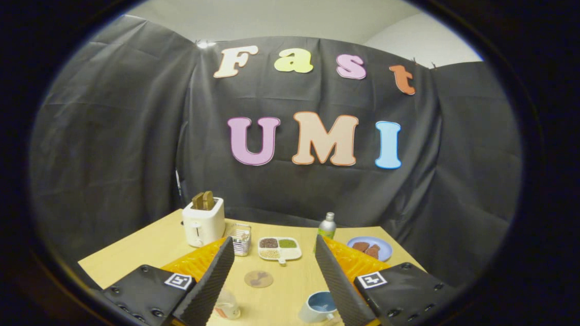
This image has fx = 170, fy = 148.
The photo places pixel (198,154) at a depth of 0.901 metres.
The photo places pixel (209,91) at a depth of 0.905 metres.
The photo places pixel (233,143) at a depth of 0.899 metres.
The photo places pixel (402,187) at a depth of 0.849 metres.
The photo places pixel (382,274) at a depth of 0.062 metres.
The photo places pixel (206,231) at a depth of 0.461 metres.
